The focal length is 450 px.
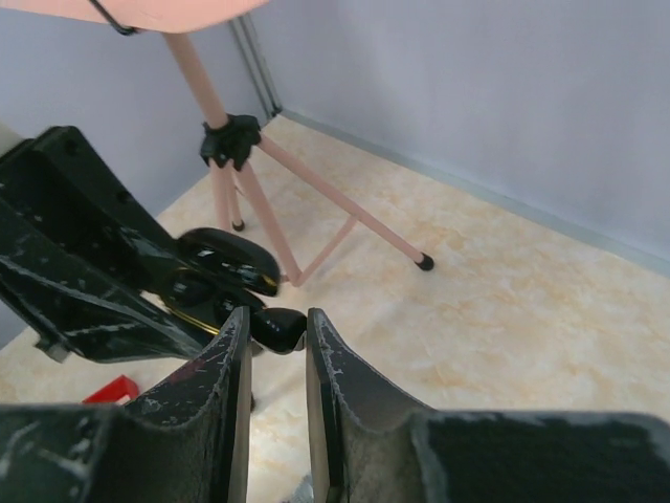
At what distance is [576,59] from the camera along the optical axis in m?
0.48

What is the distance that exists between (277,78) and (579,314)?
665 millimetres

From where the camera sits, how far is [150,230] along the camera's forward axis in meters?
0.21

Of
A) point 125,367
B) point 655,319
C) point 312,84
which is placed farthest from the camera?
point 312,84

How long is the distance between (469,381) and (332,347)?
1.479ft

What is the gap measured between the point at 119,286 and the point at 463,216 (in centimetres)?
53.9

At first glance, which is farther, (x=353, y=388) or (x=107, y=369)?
(x=107, y=369)

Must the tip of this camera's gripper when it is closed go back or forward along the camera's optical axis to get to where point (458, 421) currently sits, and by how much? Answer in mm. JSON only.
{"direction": "back", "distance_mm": 114}

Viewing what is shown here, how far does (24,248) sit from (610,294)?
575 millimetres

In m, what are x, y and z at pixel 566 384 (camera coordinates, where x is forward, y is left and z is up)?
(0.492, -0.241, -0.138)

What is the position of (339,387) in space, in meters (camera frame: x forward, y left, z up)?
(0.083, -0.001, -0.025)

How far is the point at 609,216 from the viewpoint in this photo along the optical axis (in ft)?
1.92

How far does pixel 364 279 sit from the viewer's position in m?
0.62

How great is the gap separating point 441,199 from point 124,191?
537 mm

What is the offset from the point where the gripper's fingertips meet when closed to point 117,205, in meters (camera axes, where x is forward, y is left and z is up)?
(0.060, 0.087, 0.043)

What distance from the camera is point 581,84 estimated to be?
494mm

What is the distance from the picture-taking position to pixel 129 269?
0.24 meters

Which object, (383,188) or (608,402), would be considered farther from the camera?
(383,188)

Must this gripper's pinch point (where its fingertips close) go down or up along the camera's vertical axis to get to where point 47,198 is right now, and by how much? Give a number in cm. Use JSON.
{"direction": "up", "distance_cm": 4.7}

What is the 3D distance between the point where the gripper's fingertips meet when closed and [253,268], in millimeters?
38

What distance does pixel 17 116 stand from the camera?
61.7 centimetres

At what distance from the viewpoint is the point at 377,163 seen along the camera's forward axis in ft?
2.49

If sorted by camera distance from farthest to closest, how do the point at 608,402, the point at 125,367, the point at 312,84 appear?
1. the point at 312,84
2. the point at 125,367
3. the point at 608,402

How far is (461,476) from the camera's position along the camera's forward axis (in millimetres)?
32

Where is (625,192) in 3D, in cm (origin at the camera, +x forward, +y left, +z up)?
(54.7, -33.1, 6.8)

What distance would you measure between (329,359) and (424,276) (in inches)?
20.65

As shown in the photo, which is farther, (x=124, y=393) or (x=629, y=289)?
(x=124, y=393)
